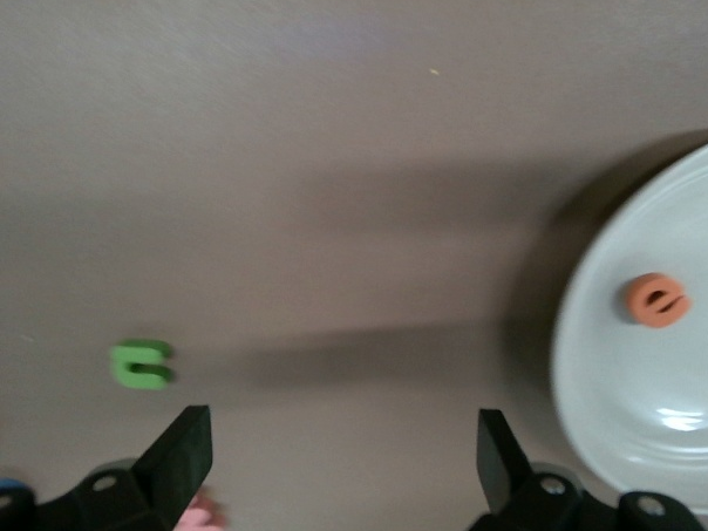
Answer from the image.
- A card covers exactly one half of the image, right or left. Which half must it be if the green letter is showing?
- Right.
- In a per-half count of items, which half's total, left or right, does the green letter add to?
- Left.
